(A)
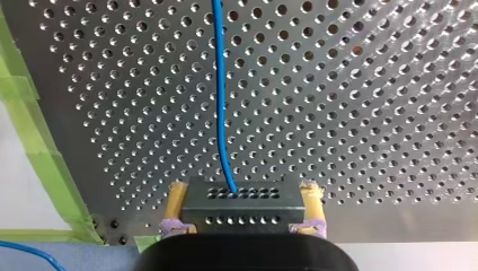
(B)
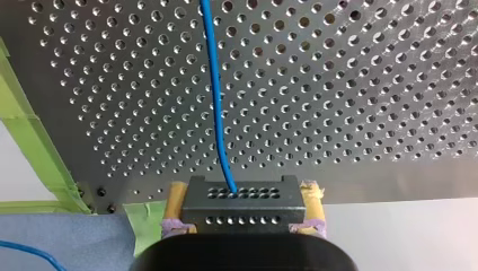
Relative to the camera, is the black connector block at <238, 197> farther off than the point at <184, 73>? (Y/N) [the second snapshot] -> N
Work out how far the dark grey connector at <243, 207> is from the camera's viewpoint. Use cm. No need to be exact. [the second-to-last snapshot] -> about 11 cm
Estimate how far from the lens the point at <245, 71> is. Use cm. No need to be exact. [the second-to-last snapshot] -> about 31 cm
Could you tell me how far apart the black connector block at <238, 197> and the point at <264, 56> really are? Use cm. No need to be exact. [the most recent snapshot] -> about 21 cm
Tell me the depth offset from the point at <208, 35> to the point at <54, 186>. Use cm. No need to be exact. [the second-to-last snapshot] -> about 12 cm
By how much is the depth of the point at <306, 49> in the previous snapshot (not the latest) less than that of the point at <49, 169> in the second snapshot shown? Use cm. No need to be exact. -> 11 cm
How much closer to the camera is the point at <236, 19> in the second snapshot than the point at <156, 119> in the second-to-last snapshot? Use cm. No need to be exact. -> 6 cm
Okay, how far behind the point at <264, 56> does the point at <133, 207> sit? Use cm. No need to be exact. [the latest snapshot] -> about 13 cm
